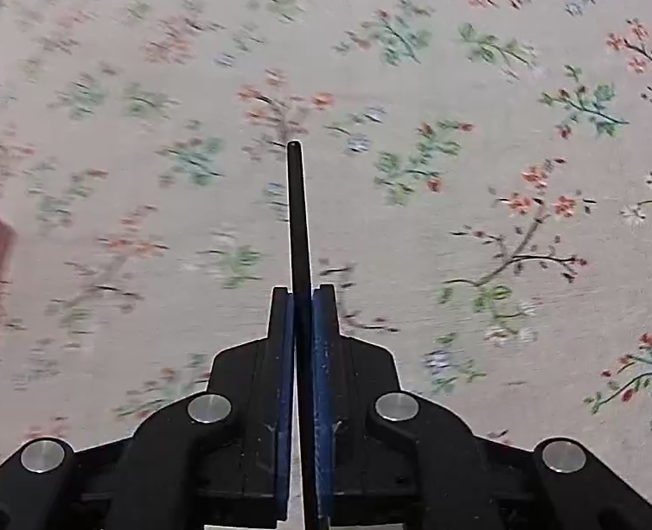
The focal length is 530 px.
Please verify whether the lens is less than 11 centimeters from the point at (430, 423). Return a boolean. true
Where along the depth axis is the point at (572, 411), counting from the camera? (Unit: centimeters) around 18.1 centimeters
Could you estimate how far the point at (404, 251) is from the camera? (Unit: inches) around 8.8 inches
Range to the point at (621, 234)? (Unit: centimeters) around 19.8 centimeters
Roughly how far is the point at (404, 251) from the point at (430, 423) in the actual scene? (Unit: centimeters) around 14.8 centimeters
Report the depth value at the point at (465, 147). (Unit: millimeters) around 233 millimeters
